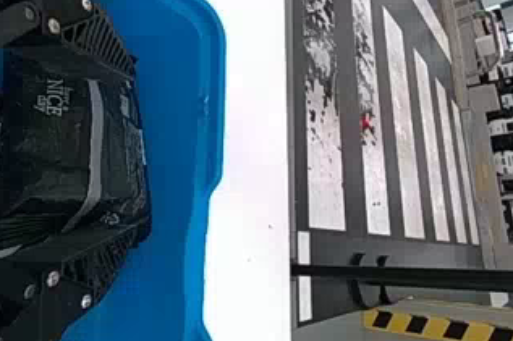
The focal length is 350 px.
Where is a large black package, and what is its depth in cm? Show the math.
Pixel: (72, 149)
Edges: (1, 149), (141, 138)
Apparent size = √((141 − 1)² + (149 − 138)²) = 140 px
Actual size ≈ 7.2 cm
Distance from the camera = focal length × actual size ÷ apparent size = 350 × 7.2 ÷ 140 = 18.0 cm
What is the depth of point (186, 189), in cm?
20.8
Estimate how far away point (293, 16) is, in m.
2.054
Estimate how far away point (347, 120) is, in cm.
237.7
